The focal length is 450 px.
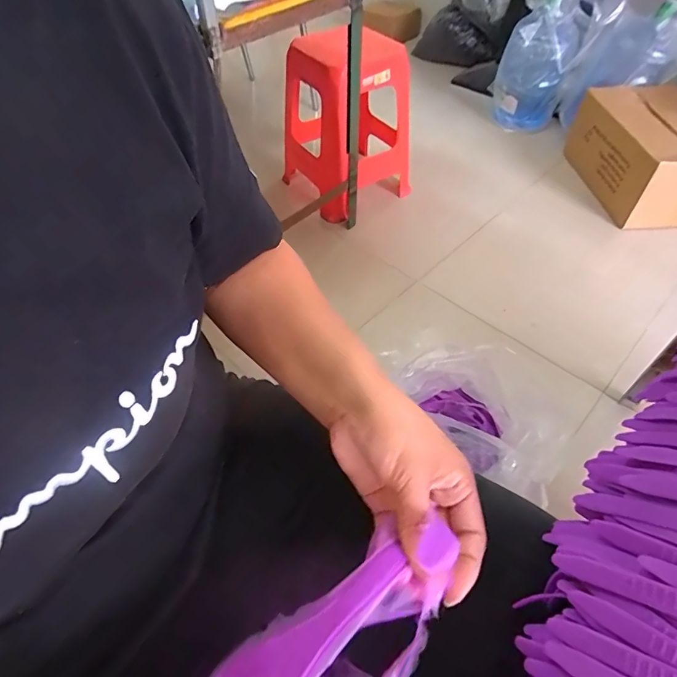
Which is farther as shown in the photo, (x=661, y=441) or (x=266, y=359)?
(x=266, y=359)

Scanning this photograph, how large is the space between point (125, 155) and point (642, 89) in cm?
237.1

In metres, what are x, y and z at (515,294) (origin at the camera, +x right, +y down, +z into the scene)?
(0.715, -0.178, 1.817)

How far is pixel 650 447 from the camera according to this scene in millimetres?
274

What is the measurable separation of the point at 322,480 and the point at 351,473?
0.665ft

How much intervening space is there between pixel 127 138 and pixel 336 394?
18.5cm

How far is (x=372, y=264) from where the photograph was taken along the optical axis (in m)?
1.651

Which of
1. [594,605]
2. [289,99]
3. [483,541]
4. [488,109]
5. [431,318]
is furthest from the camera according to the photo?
[488,109]

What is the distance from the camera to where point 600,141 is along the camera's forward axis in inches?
67.99

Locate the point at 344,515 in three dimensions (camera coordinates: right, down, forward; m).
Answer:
(0.007, 0.189, 0.479)

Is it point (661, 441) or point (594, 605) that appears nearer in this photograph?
point (594, 605)

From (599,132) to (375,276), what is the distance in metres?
1.054

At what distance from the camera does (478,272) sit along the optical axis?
6.813 ft

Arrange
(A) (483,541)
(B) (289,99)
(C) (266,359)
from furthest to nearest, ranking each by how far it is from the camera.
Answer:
(B) (289,99) → (C) (266,359) → (A) (483,541)

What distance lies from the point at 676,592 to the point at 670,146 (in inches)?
77.91

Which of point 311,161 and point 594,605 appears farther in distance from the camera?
point 311,161

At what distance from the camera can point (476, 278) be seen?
2059 millimetres

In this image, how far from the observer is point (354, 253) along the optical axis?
5.570ft

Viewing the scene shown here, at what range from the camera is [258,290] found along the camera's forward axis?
35.1 centimetres

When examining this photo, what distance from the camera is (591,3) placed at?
207.3 centimetres

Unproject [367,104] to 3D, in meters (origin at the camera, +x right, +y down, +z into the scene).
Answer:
(0.119, -0.975, 1.871)

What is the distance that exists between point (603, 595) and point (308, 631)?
151 millimetres

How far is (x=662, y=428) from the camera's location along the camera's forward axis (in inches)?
11.15
